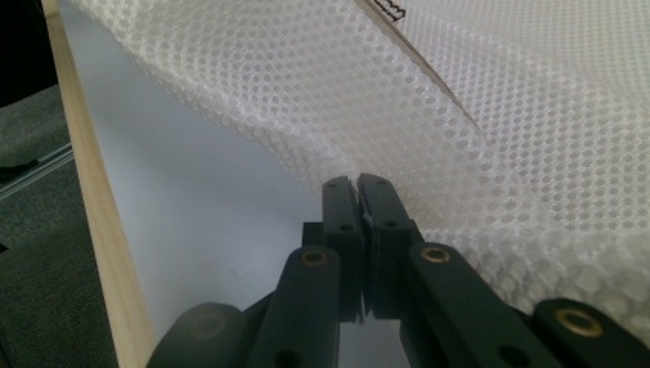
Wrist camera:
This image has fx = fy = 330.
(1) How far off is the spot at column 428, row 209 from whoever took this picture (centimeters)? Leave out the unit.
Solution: 12.7
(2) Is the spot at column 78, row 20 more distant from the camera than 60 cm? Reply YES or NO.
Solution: NO.
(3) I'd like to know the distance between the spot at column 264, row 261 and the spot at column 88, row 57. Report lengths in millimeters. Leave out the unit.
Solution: 246
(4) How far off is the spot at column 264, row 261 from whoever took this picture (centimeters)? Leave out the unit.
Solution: 15.2
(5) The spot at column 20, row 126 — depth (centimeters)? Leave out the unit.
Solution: 182.5
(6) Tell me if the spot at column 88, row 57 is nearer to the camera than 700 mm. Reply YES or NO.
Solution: YES.
